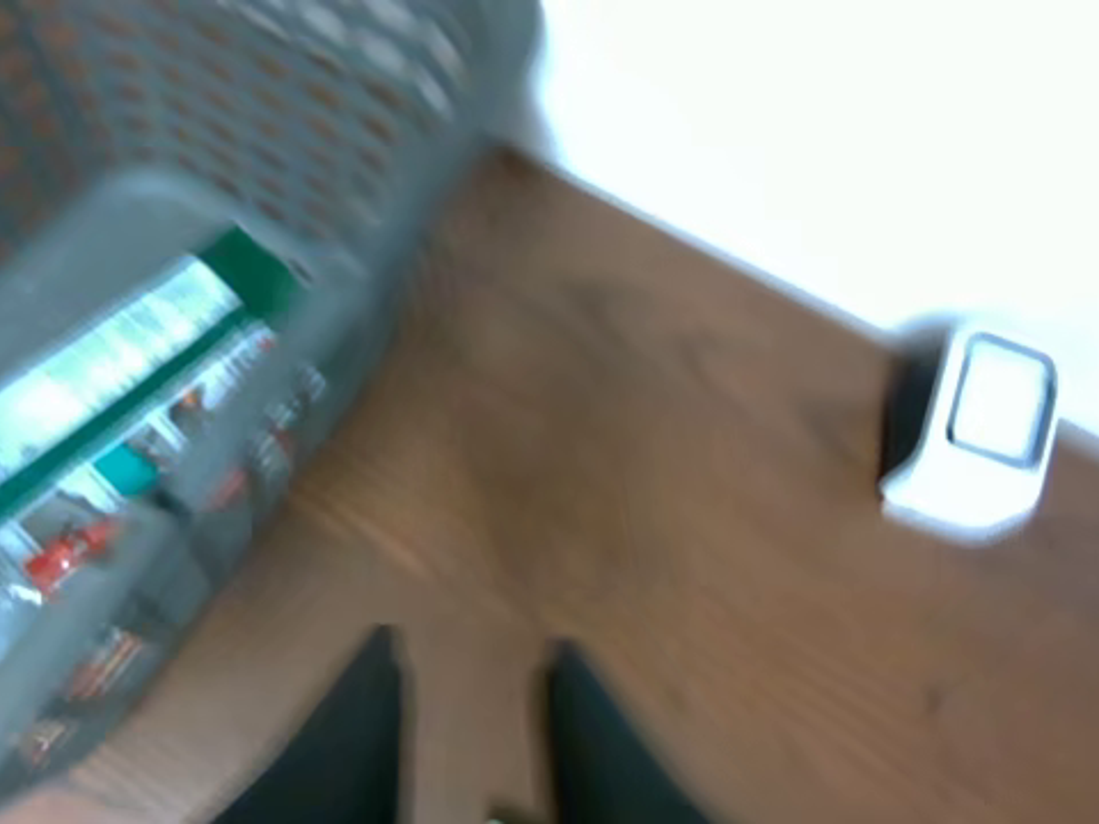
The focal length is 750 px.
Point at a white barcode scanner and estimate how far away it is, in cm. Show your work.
Location: (971, 392)
Edges: (942, 535), (993, 330)
Apparent size = sqrt((993 - 942)^2 + (535 - 330)^2) = 211 px
Physical size: about 15.3 cm
Distance = focal length * physical size / apparent size = 750 * 15.3 / 211 = 54.4 cm
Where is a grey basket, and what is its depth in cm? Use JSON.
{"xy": [1, 147], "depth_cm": 42.0}
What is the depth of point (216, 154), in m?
0.479
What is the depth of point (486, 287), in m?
0.572
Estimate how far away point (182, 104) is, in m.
0.454
